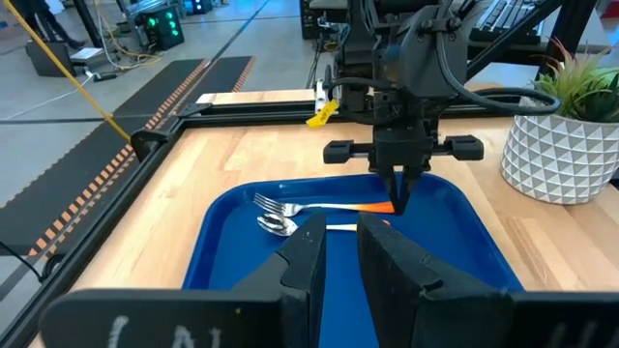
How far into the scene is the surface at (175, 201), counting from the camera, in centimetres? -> That's 48.6 centimetres.
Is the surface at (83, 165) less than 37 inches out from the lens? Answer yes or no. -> no
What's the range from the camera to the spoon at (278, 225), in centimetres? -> Depth: 41.9 centimetres.
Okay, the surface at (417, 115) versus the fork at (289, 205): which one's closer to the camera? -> It looks like the surface at (417, 115) is nearer.
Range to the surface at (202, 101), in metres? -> It's 0.751 metres away.
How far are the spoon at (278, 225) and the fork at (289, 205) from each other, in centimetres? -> About 3.9 centimetres apart.
